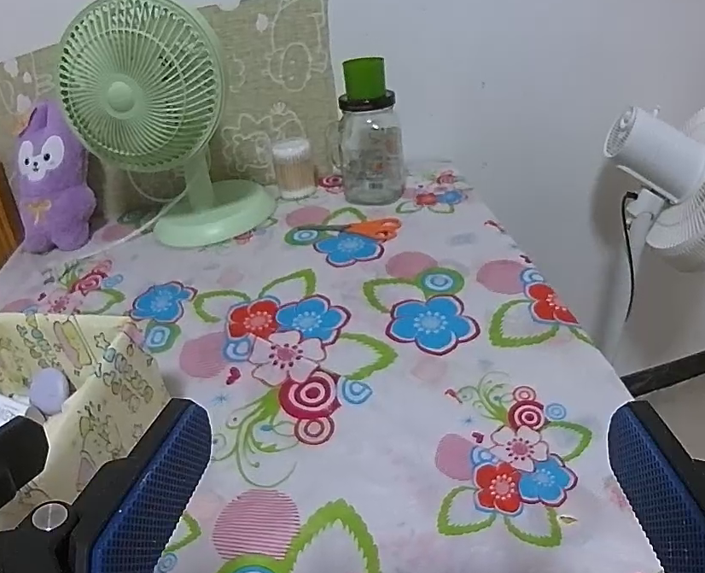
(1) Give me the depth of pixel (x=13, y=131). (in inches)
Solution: 27.1in
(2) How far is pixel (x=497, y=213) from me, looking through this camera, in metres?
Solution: 0.869m
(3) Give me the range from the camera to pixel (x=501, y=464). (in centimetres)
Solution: 31.8cm
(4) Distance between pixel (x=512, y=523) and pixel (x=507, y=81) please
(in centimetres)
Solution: 67.1cm
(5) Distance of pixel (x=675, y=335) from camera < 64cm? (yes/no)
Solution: no
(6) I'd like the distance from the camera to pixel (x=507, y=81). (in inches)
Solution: 29.5in
